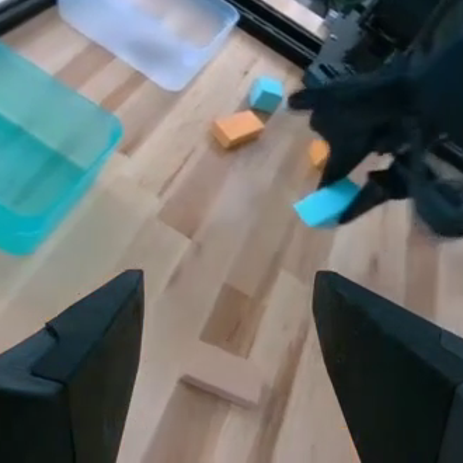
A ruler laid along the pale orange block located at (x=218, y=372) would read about 6.1 centimetres.
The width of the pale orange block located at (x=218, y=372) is 3.2 centimetres.
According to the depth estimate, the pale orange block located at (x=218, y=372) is 34.5 centimetres from the camera.
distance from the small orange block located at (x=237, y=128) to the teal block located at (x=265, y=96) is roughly 7.2 centimetres
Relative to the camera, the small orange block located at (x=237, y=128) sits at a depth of 49.9 centimetres.
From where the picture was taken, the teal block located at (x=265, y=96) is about 54.0 centimetres away.
